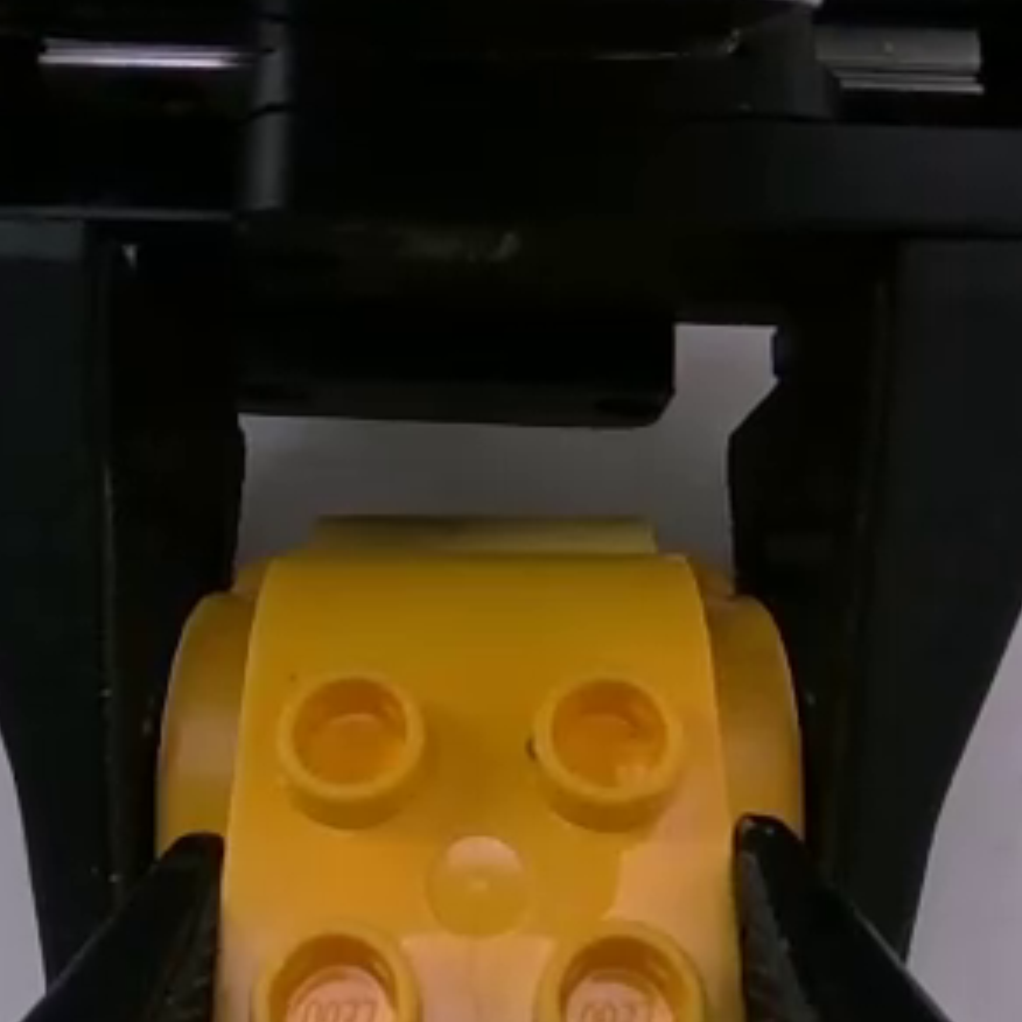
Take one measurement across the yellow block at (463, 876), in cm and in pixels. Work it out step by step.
Real size ≈ 3.2 cm
Endpoints: (225, 876), (729, 876)
Apparent size = 729 − 225 = 504 px
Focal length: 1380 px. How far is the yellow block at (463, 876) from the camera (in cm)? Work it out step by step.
Distance from the camera = focal length × real size ÷ apparent size = 1380 × 3.2 ÷ 504 = 8.8 cm
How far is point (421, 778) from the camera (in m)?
0.089
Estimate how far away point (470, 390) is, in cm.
13.5
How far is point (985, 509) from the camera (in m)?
0.104
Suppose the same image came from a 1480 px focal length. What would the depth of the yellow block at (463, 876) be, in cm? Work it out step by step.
Distance from the camera = focal length × real size ÷ apparent size = 1480 × 3.2 ÷ 504 = 9.4 cm
